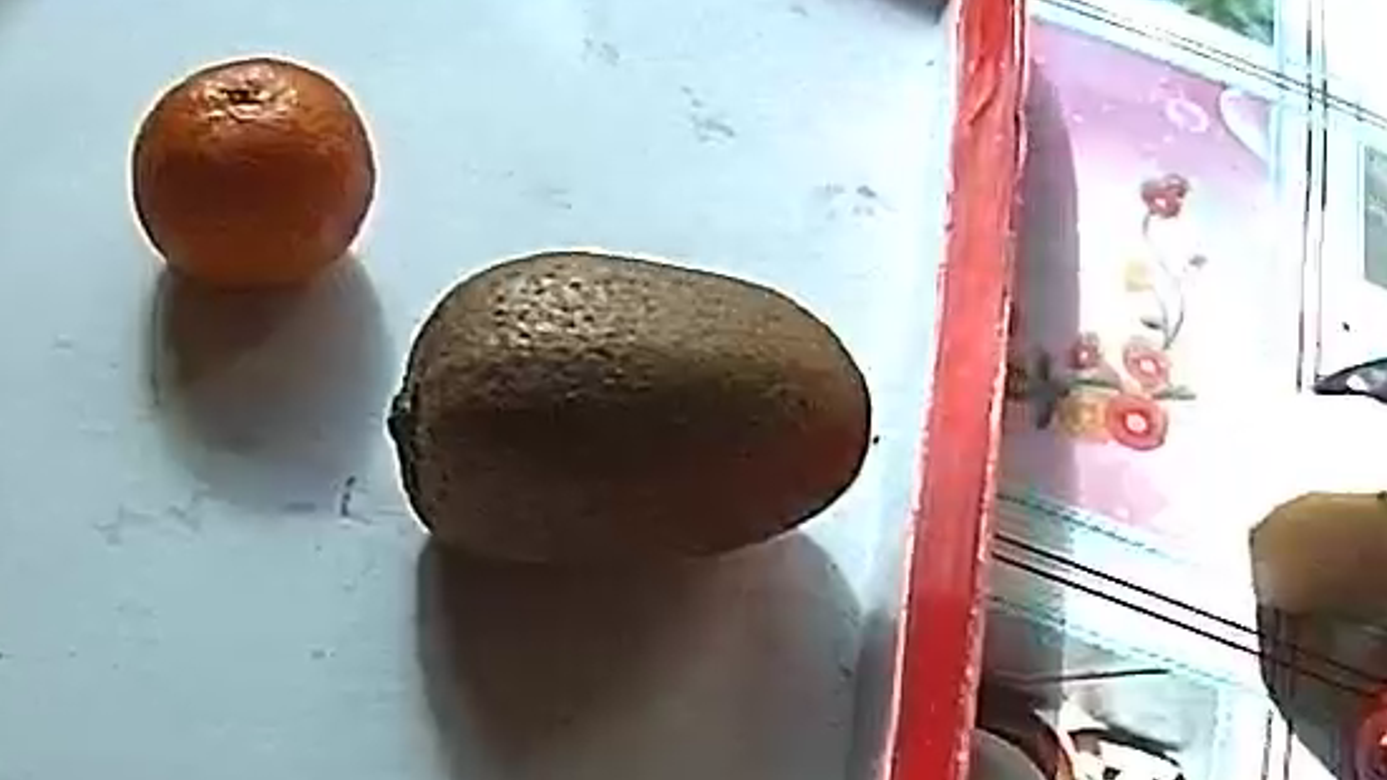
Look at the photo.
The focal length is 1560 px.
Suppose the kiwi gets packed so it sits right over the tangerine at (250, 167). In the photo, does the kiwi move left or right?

Left.

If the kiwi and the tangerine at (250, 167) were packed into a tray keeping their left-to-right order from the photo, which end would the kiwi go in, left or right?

Right.

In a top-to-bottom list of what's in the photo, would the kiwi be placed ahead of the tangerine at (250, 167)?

No.

